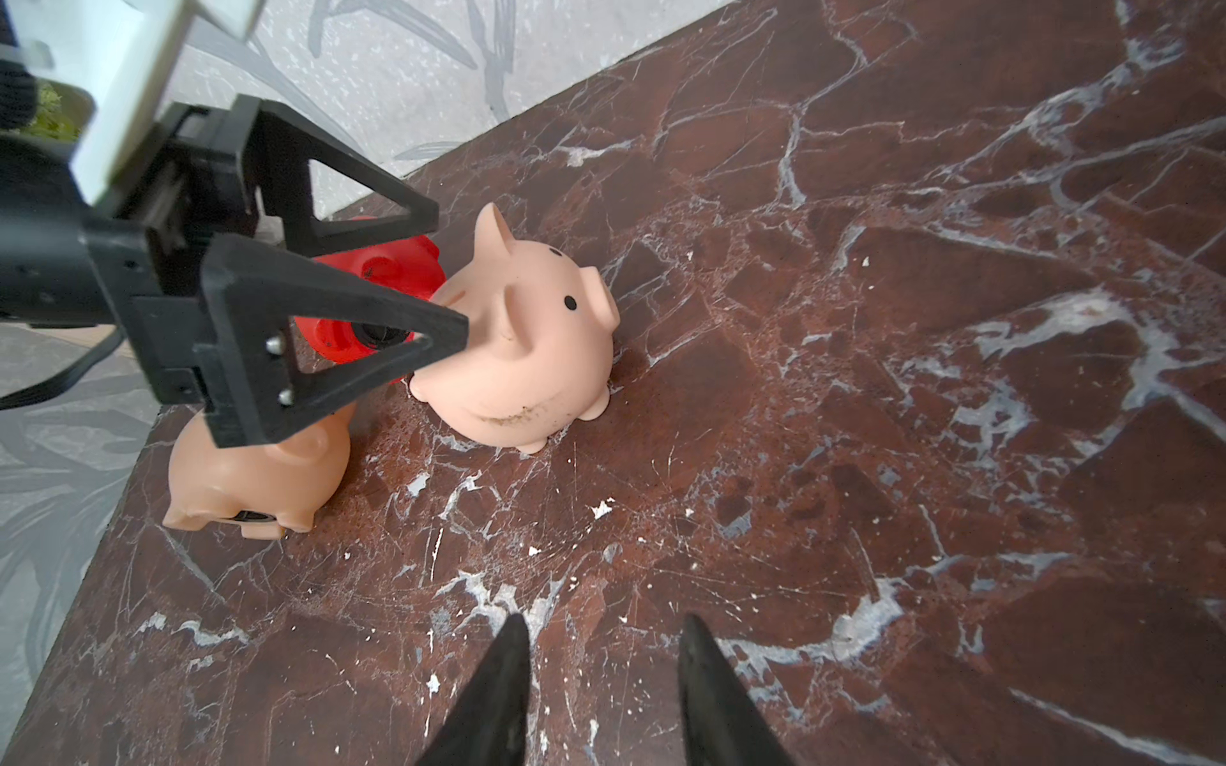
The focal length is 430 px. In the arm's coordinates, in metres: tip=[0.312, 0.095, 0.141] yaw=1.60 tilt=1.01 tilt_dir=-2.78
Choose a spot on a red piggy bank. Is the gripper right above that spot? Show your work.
Red piggy bank: at (404, 266)
Going straight down, the gripper lands at: (733, 626)
Error right in the image ~ -0.197 m
Error up in the image ~ 0.222 m
Image right, in the arm's axes = (cos(yaw), sin(yaw)) = (cos(1.60), sin(1.60)) = (-0.029, 1.000)
Image up, in the arm's axes = (-sin(yaw), cos(yaw)) = (-1.000, -0.029)
Move = error right * image right + error up * image up = -0.197 * (-0.029, 1.000) + 0.222 * (-1.000, -0.029) = (-0.216, -0.203) m
Target = tip + move = (0.312, 0.095) + (-0.216, -0.203) = (0.096, -0.108) m
Distance to move = sqrt((-0.216)**2 + (-0.203)**2) = 0.296 m
Lined up (within 0.02 m)? 0.296 >= 0.02, so no
